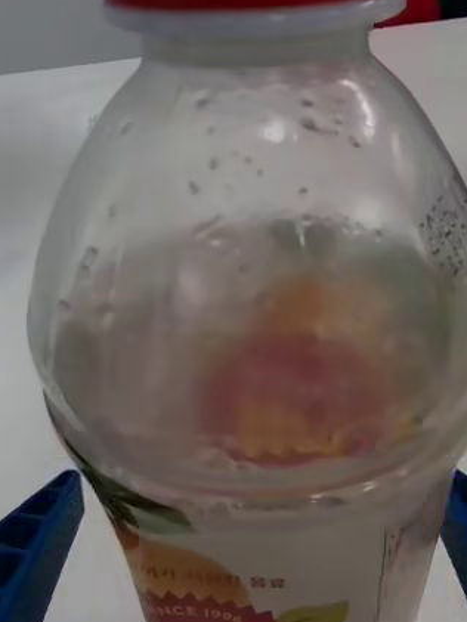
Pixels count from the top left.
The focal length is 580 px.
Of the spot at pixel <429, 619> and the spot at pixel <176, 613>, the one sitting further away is the spot at pixel <429, 619>.
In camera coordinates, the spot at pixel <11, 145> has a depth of 22in.
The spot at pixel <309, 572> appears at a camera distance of 3in.
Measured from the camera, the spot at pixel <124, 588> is 8in away.
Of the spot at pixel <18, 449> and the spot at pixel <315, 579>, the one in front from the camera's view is the spot at pixel <315, 579>.
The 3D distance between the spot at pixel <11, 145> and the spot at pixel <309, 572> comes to 22in.
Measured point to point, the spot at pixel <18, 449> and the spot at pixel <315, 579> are 8in apart.
